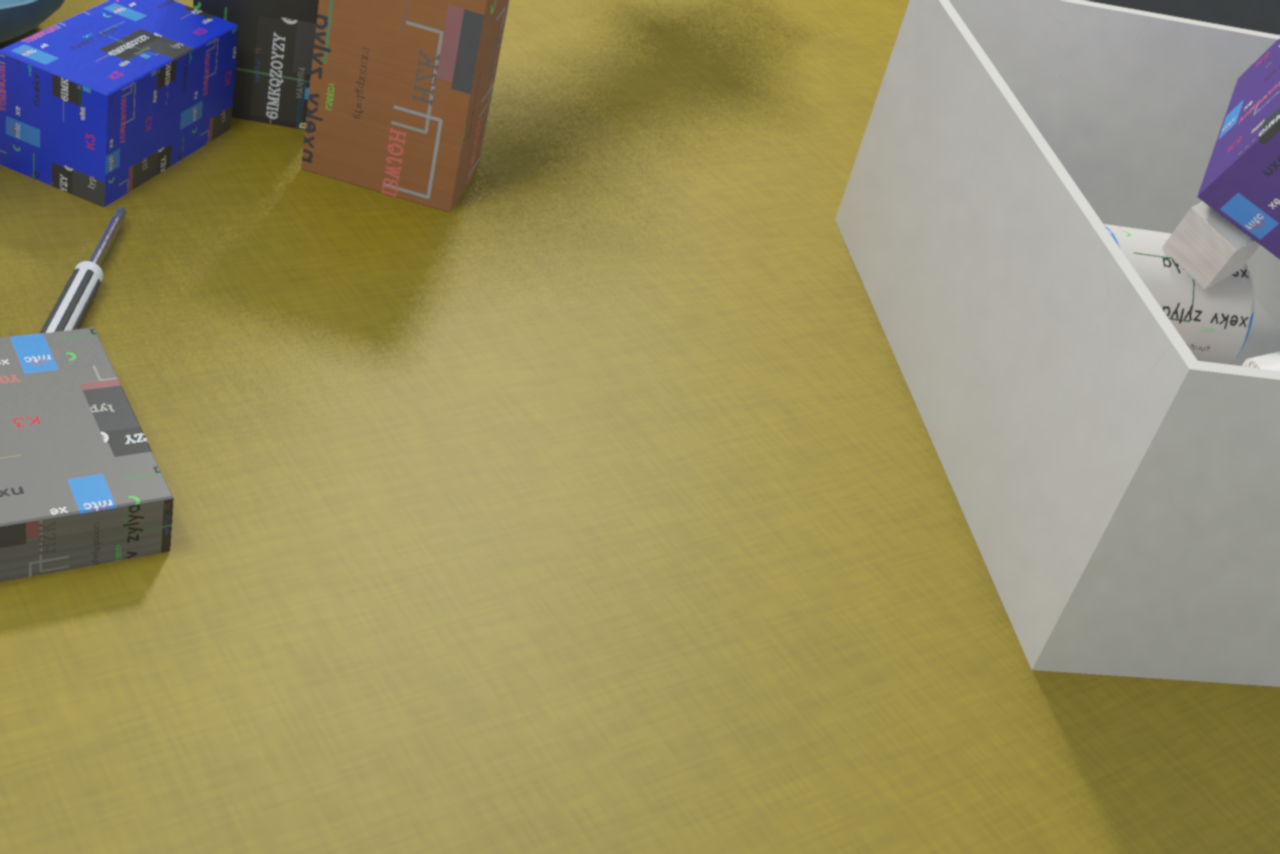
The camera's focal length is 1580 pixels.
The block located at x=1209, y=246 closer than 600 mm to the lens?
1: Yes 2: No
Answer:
2
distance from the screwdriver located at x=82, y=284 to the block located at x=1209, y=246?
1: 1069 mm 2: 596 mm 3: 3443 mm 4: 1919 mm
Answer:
2
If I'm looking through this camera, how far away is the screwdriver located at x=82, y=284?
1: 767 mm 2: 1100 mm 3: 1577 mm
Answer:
1
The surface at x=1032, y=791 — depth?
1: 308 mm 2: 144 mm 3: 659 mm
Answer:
3
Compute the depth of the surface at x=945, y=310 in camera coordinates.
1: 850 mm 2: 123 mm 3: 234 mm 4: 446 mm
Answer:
1
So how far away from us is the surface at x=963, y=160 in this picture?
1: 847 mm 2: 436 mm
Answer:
1
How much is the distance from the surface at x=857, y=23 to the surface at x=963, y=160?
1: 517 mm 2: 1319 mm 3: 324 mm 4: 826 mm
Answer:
1
